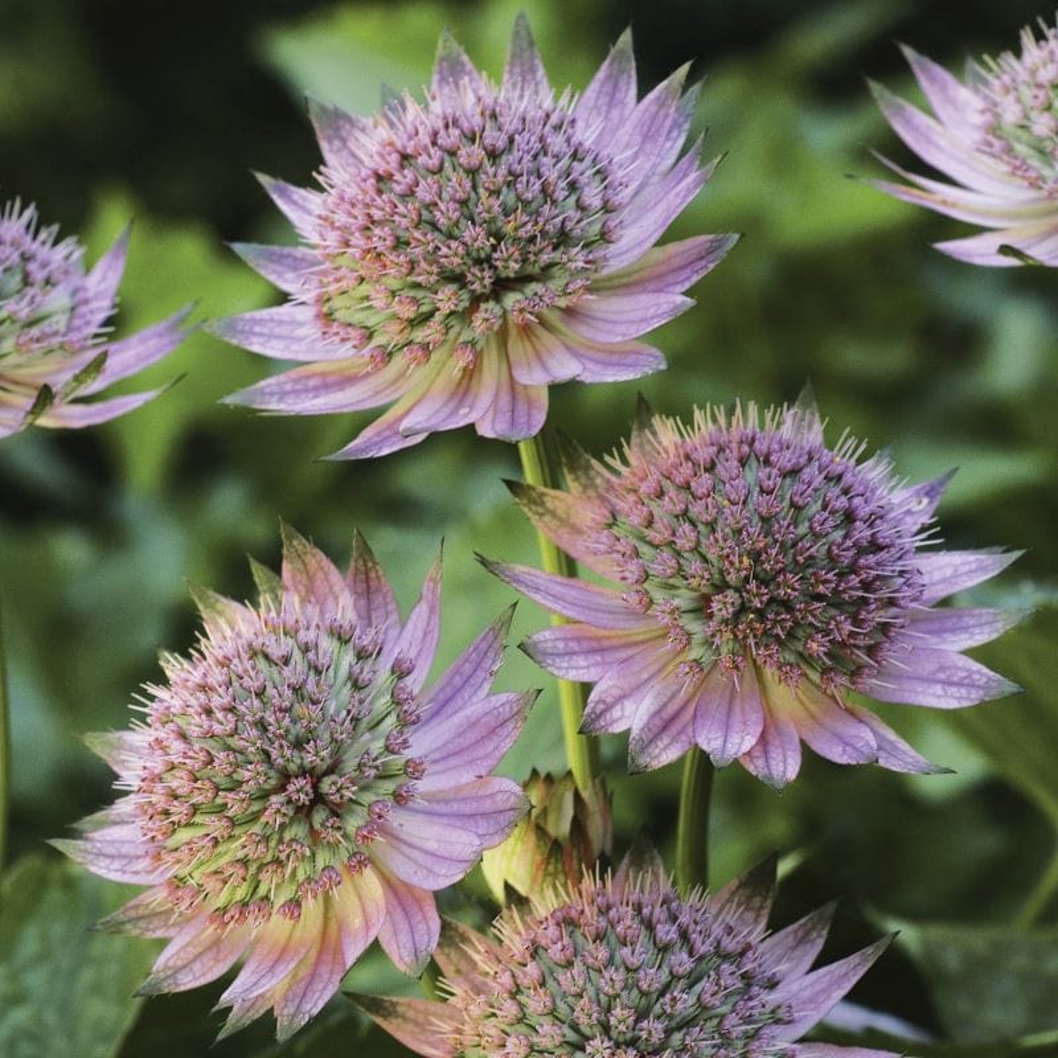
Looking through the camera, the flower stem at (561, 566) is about 7.0 inches away.
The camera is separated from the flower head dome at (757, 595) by 6.6 inches.
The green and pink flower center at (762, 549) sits 6.6 inches from the camera.
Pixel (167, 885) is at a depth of 6.6 inches.
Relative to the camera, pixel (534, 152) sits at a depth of 7.3 inches.
